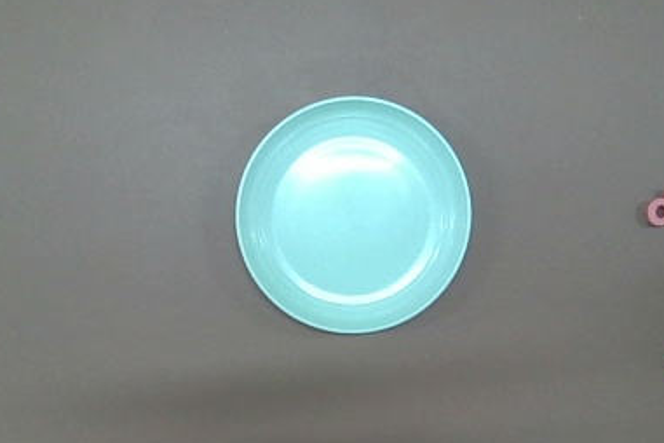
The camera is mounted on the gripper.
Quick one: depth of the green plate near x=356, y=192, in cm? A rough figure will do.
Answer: Roughly 59 centimeters.
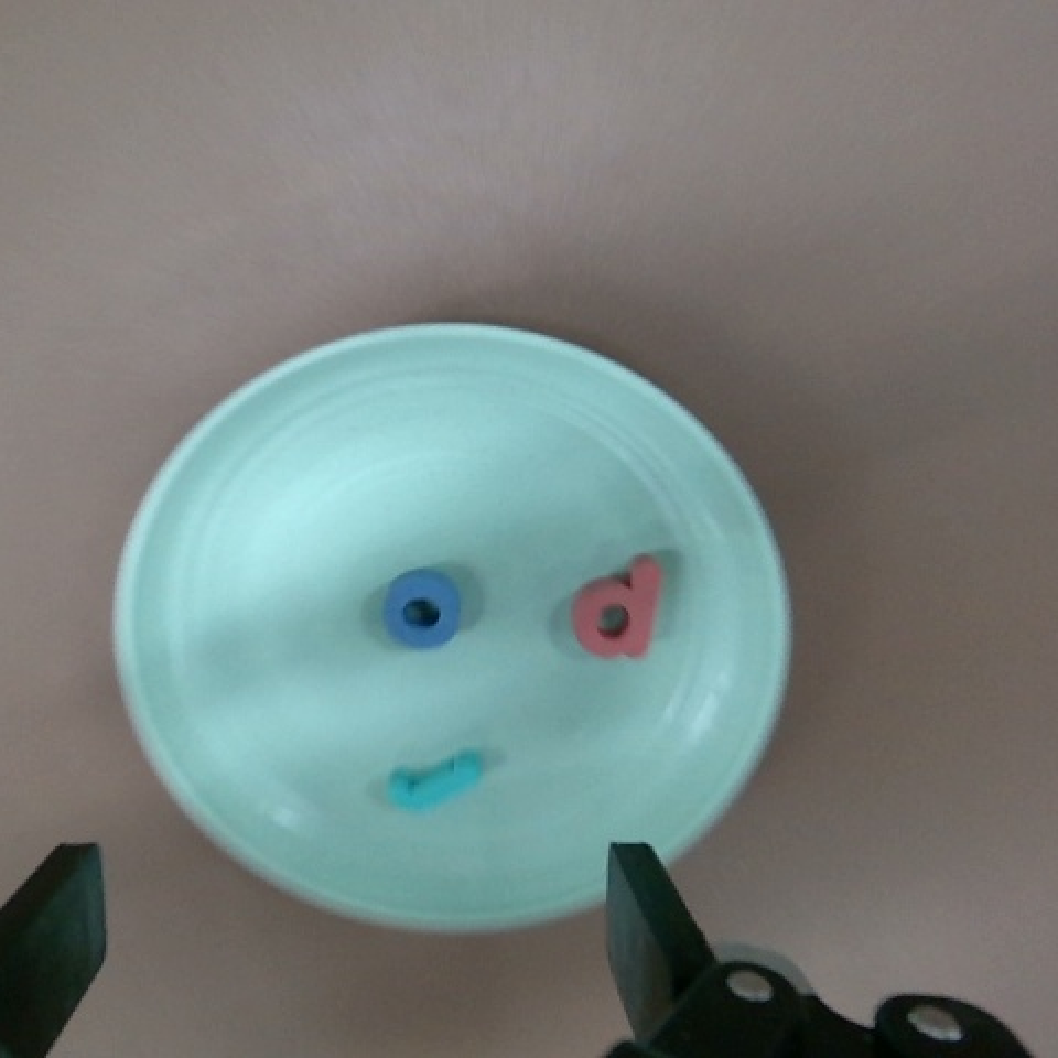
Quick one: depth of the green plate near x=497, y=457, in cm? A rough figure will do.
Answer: Roughly 25 centimeters.
